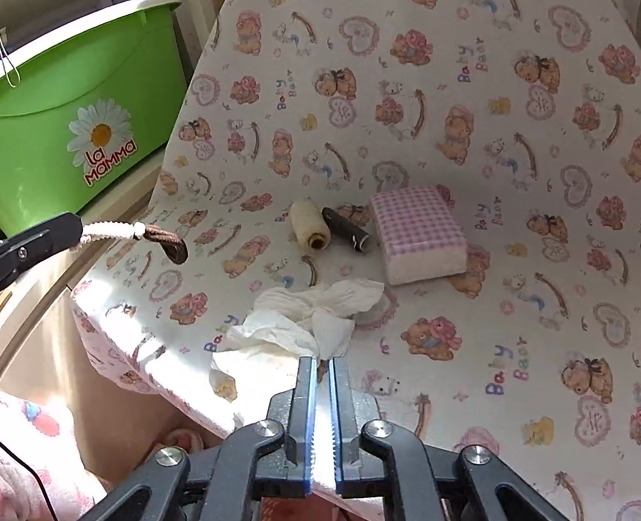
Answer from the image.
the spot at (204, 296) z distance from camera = 224 mm
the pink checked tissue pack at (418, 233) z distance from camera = 186 mm
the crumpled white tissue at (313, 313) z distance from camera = 172 mm
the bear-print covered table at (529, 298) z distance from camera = 167 mm
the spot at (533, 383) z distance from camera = 129 mm
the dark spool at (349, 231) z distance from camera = 224 mm
